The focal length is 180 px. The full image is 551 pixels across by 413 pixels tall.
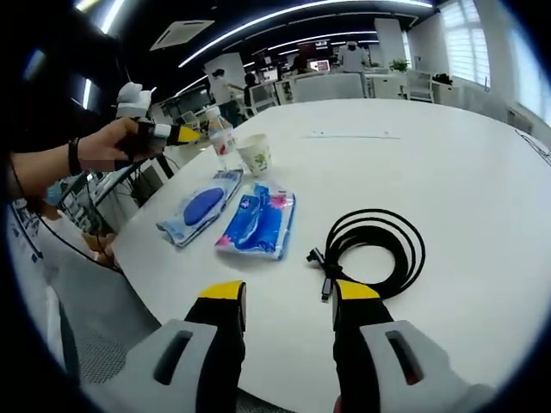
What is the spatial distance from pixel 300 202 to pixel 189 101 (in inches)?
216.71

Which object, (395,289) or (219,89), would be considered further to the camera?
(219,89)

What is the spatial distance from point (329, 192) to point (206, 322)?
277 millimetres

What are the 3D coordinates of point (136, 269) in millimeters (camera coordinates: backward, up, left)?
(-269, -143, 311)

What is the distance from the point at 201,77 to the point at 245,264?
5783 millimetres

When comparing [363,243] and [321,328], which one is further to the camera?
[363,243]

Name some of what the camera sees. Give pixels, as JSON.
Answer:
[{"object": "coiled black cable", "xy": [371, 249]}]

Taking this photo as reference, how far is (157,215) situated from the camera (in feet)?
1.339

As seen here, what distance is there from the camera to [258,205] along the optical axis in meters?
0.282

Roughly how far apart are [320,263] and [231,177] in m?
0.290

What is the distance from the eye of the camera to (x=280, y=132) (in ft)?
2.005

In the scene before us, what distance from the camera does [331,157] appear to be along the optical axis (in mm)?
393

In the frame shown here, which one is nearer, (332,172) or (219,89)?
(332,172)

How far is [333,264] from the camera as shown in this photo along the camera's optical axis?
7.27 inches

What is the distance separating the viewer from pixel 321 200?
29.6cm

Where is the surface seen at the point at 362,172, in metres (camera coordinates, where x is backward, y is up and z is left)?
(-0.324, 0.057, -0.152)

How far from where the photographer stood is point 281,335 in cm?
15.2

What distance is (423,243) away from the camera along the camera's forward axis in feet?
0.494
